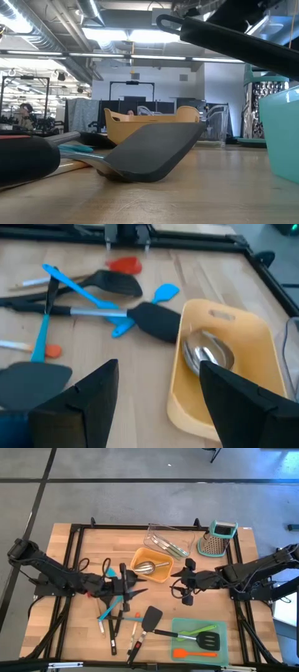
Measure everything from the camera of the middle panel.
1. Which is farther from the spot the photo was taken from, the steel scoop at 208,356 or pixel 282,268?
Pixel 282,268.
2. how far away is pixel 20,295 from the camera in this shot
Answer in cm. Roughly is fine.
39 centimeters.
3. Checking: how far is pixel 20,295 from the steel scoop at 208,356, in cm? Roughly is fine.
38 centimeters.
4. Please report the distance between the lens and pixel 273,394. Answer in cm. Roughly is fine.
7 centimeters.
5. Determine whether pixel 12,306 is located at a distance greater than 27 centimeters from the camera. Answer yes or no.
Yes.
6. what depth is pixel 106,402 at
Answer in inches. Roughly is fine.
3 inches.
